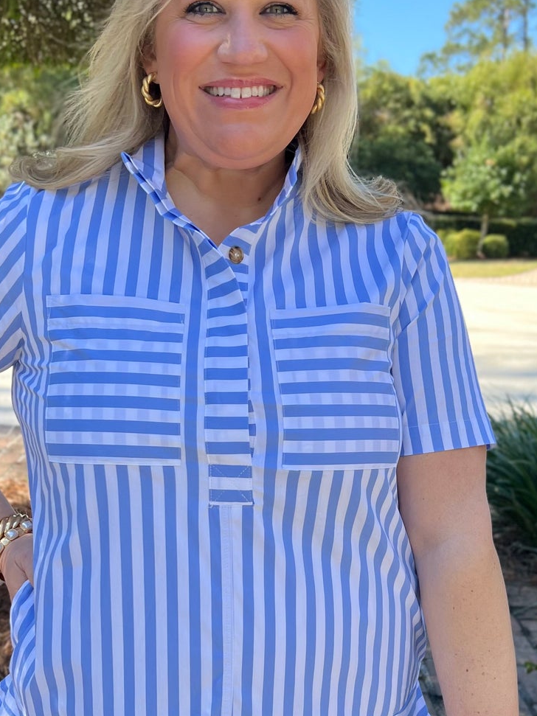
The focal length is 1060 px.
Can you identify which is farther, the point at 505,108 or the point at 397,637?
the point at 505,108

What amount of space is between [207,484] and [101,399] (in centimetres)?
17

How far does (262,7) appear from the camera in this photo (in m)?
1.43

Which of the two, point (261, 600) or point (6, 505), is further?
point (6, 505)

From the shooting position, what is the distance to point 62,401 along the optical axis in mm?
1313

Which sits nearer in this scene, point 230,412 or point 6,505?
point 230,412

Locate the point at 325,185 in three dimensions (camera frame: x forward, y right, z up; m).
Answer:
(1.48, 0.08, 0.23)

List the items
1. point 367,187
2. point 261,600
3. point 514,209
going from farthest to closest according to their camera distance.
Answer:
1. point 514,209
2. point 367,187
3. point 261,600

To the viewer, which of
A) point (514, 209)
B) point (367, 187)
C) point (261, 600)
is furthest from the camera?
point (514, 209)

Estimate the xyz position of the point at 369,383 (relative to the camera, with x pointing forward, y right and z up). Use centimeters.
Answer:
(134, 13, -3)

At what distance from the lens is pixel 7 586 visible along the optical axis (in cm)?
155

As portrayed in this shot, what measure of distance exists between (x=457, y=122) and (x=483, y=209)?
17.9 ft

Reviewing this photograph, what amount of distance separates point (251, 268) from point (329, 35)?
1.27ft

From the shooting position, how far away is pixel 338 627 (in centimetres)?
130

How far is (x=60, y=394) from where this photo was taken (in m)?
1.31

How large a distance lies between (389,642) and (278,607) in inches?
7.1

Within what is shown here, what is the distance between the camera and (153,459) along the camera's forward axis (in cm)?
128

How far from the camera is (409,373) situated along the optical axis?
1.38 meters

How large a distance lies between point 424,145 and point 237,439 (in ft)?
130

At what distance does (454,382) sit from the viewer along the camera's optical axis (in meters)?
1.37

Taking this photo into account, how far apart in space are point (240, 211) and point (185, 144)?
11cm

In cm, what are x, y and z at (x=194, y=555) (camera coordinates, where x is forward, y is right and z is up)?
(127, -9, -24)

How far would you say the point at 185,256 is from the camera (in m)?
1.37
